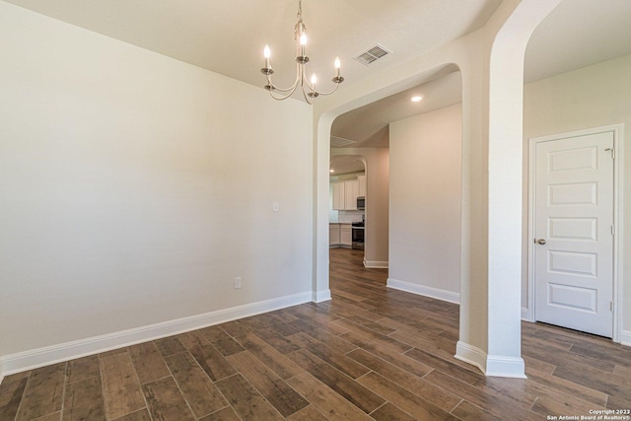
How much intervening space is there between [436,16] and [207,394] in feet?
10.4

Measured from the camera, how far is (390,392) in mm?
1846

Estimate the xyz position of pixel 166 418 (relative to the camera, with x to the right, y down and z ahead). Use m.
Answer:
(-0.89, 1.24, 1.61)

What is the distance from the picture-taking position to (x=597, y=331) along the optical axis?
9.07 feet

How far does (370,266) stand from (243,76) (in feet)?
15.6

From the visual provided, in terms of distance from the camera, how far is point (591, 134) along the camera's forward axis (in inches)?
110

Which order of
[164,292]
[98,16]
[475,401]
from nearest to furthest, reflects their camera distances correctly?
[475,401], [98,16], [164,292]

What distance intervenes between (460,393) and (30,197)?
3470mm

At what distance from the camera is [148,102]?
8.47ft

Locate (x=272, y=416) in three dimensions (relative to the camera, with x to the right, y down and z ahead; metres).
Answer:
(-0.26, 1.24, 1.63)

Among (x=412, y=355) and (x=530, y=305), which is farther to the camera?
(x=530, y=305)

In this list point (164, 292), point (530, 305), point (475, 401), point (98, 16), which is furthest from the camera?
point (530, 305)

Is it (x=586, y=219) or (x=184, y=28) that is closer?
(x=184, y=28)

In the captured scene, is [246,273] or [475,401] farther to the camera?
[246,273]

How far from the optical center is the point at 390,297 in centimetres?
405

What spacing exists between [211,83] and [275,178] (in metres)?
1.27

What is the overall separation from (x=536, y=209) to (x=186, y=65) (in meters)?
4.19

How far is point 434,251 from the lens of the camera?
409 cm

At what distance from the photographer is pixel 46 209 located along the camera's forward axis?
2.14 m

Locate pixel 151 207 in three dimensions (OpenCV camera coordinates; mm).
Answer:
(-1568, -28, 2586)

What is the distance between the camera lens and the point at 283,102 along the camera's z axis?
353cm

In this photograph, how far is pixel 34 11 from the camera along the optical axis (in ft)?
6.85

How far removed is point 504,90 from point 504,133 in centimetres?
33
